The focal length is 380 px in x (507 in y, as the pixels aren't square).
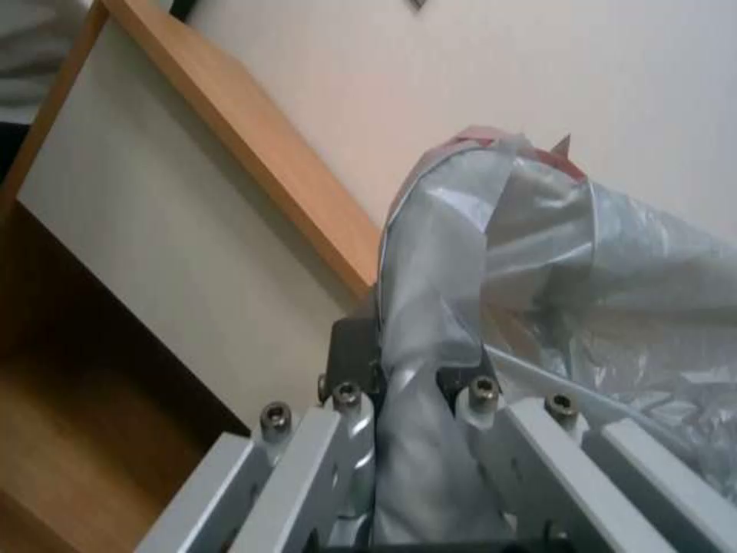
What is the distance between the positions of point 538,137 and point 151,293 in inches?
21.98

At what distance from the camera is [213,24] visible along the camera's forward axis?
579mm

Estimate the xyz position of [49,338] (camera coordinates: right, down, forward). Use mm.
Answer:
(-438, 59, 513)

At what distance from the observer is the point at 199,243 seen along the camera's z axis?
0.323 m

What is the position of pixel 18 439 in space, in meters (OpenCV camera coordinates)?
(-0.400, 0.136, 0.428)

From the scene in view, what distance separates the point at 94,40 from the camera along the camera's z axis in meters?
0.296

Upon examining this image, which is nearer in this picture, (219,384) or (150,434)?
(219,384)

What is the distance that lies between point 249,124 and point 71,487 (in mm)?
393

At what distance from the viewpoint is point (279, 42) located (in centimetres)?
58.1

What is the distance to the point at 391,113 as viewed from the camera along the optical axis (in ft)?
1.953

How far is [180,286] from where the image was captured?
333 millimetres

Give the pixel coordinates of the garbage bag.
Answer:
(537, 253)

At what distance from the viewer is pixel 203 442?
62.1 cm

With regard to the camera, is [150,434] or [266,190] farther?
[150,434]

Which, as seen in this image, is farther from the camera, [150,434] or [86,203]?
[150,434]

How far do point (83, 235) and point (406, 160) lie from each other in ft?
1.434

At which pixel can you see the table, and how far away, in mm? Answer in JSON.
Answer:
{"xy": [254, 140], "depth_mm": 312}

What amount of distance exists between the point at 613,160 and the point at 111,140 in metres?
0.667

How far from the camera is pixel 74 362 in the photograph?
1.732 ft
